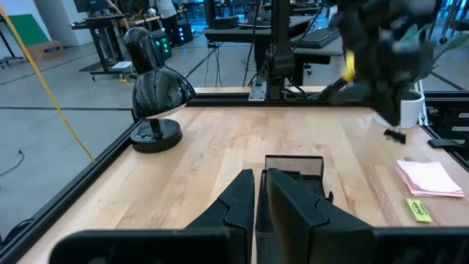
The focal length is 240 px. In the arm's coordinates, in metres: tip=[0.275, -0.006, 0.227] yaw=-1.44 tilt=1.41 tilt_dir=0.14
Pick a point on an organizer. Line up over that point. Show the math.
Organizer: pixel (294, 168)
Where the gripper would land: below the picture
Gap right in the picture ≈ 0.087 m
Gap up in the picture ≈ 0.271 m
Picture right, in the arm's axes = (cos(yaw), sin(yaw)) = (cos(-1.44), sin(-1.44)) = (0.130, -0.991)
Picture up, in the arm's axes = (-sin(yaw), cos(yaw)) = (0.991, 0.130)
Move = gap right * picture right + gap up * picture up = 0.087 * (0.130, -0.991) + 0.271 * (0.991, 0.130) = (0.280, -0.051) m
Target = tip + move = (0.275, -0.006) + (0.280, -0.051) = (0.555, -0.057) m
Length of the move = sqrt(0.280^2 + (-0.051)^2) = 0.285 m
Lined up to begin with (within 0.02 m)? 0.285 >= 0.02, so no
